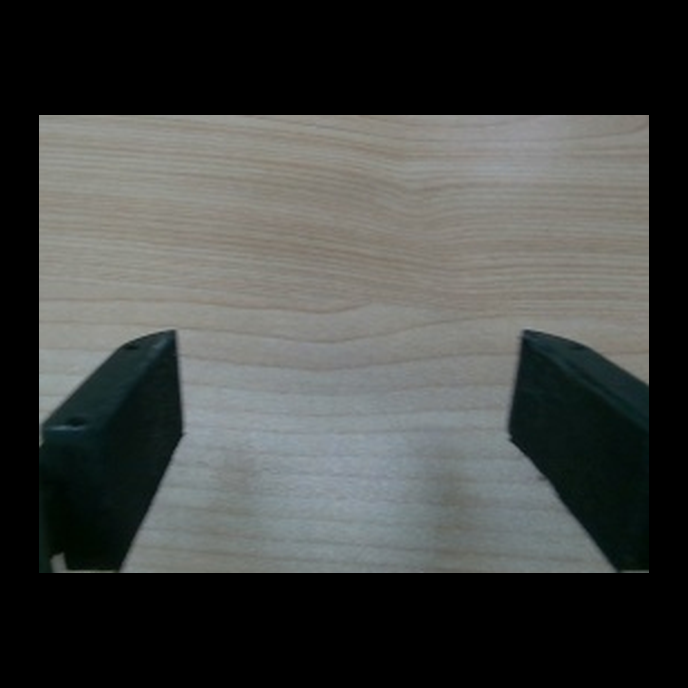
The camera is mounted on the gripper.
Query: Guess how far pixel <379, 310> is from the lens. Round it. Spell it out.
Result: Fifteen centimetres.
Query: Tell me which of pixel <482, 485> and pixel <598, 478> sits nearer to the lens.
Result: Pixel <598, 478>.
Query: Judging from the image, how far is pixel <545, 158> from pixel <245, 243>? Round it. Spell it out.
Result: Eleven centimetres.
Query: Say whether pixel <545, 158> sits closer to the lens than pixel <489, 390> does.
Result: No.
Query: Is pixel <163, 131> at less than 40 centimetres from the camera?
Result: Yes.
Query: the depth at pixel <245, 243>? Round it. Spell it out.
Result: Sixteen centimetres.
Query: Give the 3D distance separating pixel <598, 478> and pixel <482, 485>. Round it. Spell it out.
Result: Five centimetres.
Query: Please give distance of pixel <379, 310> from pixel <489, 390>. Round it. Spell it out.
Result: Four centimetres.
